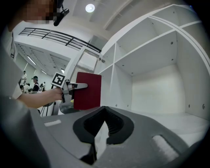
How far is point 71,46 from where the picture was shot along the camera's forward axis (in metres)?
1.55

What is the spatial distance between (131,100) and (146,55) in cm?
34.2

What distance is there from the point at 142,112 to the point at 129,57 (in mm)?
372

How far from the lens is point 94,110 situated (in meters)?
0.09

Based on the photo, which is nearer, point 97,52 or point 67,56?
point 97,52

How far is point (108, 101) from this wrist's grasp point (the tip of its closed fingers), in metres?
0.16

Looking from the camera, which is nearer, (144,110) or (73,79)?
(144,110)

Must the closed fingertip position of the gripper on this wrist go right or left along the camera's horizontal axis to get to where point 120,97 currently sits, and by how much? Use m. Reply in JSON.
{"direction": "right", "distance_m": 0.103}

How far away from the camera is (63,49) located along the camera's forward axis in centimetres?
121.4

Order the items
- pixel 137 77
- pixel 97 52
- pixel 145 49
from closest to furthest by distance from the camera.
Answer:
pixel 145 49 → pixel 137 77 → pixel 97 52

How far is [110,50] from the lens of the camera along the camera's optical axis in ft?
1.77

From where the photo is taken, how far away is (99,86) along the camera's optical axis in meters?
0.31

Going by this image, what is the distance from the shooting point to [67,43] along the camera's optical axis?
139.3cm

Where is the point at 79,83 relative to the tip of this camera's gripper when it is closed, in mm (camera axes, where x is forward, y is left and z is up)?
(140, 130, 49)

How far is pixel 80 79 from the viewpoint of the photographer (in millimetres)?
275

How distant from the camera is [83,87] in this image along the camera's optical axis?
0.847ft

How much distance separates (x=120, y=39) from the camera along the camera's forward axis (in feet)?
1.26

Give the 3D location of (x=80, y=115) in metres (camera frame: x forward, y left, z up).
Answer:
(0.061, 0.036, -0.048)

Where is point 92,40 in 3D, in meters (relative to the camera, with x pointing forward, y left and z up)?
(2.423, 0.771, 2.591)

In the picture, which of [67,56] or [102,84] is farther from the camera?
[67,56]

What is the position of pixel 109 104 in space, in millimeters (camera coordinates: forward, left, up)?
(251, -20, -113)

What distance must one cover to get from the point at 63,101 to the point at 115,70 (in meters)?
0.35

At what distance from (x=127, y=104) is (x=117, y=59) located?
359mm

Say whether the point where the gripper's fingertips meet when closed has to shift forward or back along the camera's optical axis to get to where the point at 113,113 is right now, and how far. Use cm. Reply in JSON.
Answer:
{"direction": "back", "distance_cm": 3.2}

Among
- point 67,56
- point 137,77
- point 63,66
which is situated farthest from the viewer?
point 63,66

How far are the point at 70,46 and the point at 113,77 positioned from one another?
2.47 m

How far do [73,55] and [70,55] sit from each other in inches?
3.96
